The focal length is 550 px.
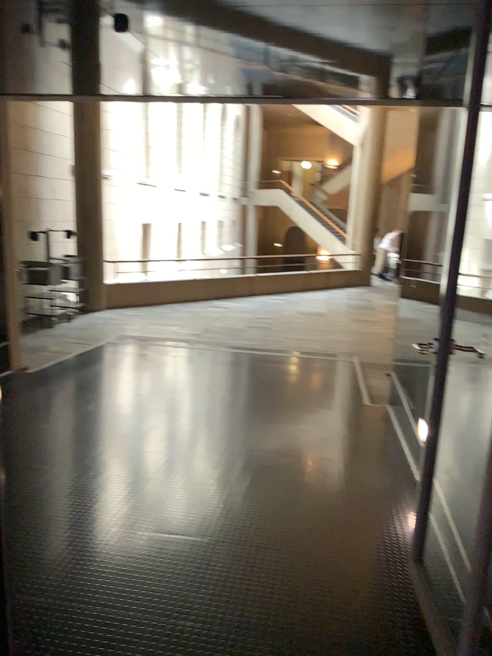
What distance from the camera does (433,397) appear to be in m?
2.26

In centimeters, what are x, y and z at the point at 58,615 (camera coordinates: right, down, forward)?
(-74, 114, 215)

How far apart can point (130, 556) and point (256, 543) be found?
0.62 m

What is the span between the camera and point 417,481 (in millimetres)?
2369

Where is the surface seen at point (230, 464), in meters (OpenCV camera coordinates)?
(-0.11, 0.92, 3.64)

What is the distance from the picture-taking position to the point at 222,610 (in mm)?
2240

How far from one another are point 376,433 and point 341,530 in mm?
1487

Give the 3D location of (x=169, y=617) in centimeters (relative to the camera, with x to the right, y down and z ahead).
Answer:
(-31, 117, 218)

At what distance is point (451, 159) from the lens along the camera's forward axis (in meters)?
3.44

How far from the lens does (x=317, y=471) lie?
3.60 m

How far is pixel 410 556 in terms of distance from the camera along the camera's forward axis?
2.54 meters

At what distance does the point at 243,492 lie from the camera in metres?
3.29

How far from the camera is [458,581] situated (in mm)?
1815

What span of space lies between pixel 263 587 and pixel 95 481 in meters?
1.40

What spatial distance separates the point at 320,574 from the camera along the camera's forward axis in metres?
2.51

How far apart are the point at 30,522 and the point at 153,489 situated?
0.72m
